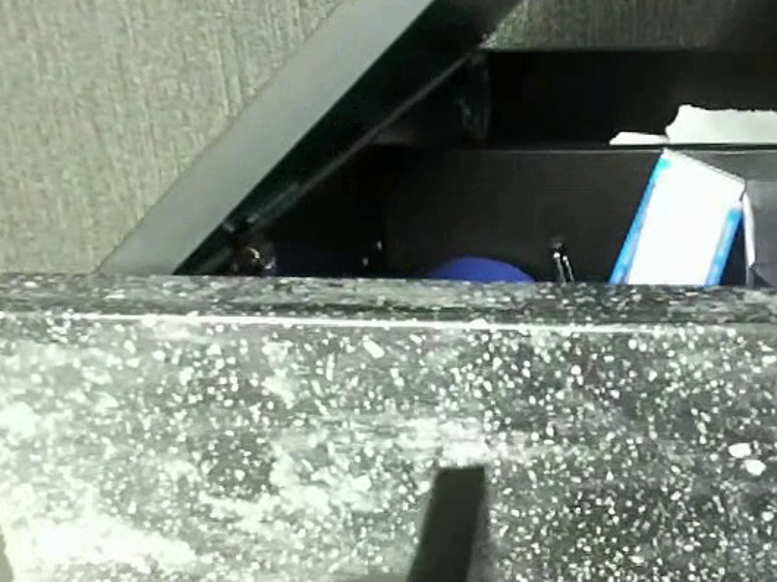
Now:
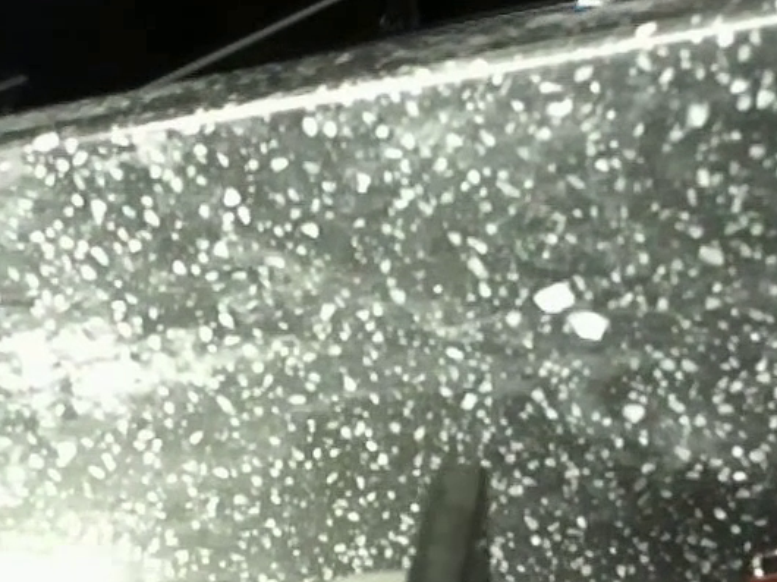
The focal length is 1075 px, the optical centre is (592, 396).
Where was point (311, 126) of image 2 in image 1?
[633, 344]
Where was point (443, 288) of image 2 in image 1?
[679, 435]
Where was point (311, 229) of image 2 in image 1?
[615, 393]
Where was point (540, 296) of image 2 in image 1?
[732, 448]
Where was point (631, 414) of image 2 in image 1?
[765, 516]
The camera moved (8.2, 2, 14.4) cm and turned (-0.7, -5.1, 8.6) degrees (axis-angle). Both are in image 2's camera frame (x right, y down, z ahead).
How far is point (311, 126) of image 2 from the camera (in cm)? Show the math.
In image 1: (633, 344)
Lens distortion: small
Without the rotation = (633, 344) rotated by (0.7, 5.1, -8.6) degrees = (720, 318)
Parallax in x = 720 - 311 = 409 px
Pixels from centre = 720 - 592 = 128 px
Depth = (focal length * move right - pixels from centre * move ahead) / parallax = (1075 * 8.2 - 128 * 14.4) / 409 = (8815 - 1843.2) / 409 = 6971.8 / 409 = 17.0 cm
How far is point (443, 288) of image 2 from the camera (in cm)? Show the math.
In image 1: (679, 435)
Lens distortion: small
Without the rotation = (679, 435) rotated by (0.7, 5.1, -8.6) degrees = (780, 401)
Parallax in x = 780 - 443 = 337 px
Pixels from centre = 780 - 592 = 188 px
Depth = (focal length * move right - pixels from centre * move ahead) / parallax = (1075 * 8.2 - 188 * 14.4) / 337 = (8815 - 2707.2) / 337 = 6107.8 / 337 = 18.1 cm
